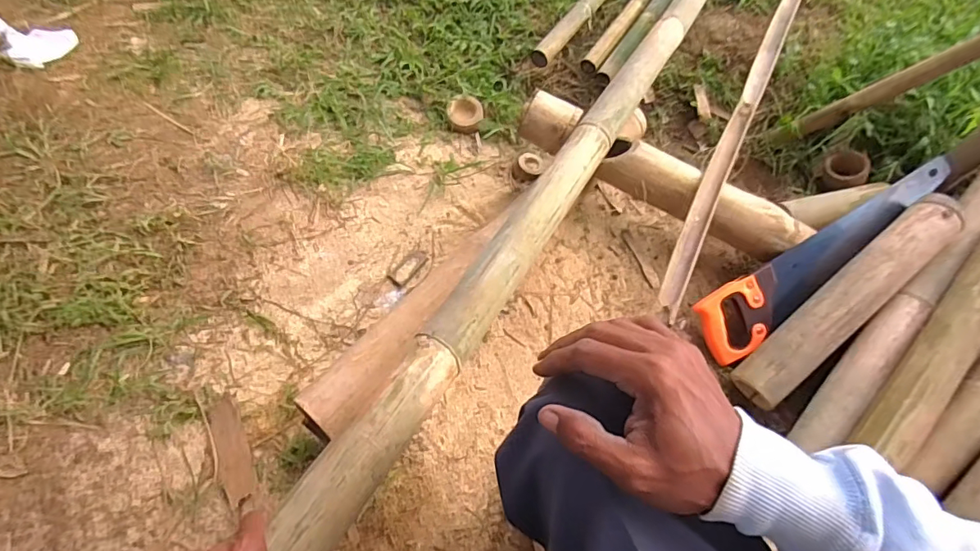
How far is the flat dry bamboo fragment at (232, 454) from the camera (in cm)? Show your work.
Edge pixels: (219, 396), (244, 514)
Actual size ≈ 16.1 cm
Size in pixels = √((244 - 219)² + (514 - 396)²) = 121 px
Focal length ≈ 490 px
Distance = focal length × actual size / size in pixels = 490 × 16.1 / 121 = 65.2 cm
